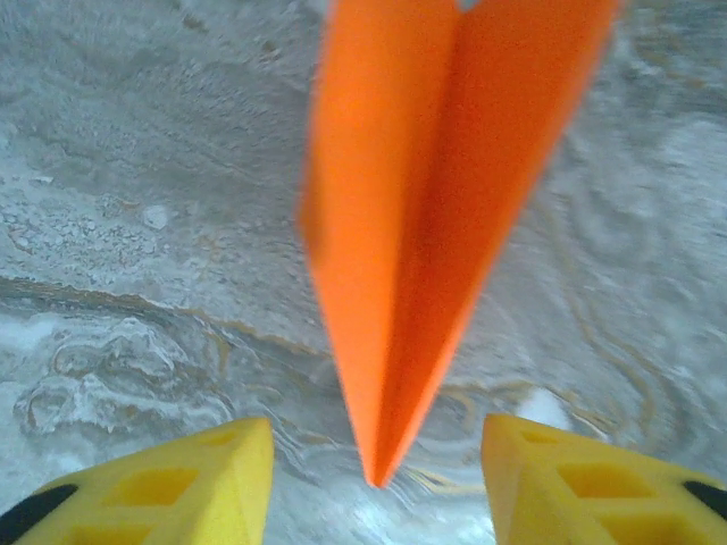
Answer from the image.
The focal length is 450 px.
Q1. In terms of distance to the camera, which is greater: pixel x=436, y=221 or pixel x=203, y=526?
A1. Pixel x=436, y=221

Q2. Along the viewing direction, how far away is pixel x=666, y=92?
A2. Approx. 17.3 centimeters

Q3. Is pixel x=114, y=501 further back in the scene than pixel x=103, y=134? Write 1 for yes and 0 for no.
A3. 0

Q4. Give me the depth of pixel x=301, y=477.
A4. Approx. 18.7 centimeters

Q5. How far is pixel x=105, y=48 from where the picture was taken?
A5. Approx. 18.8 centimeters

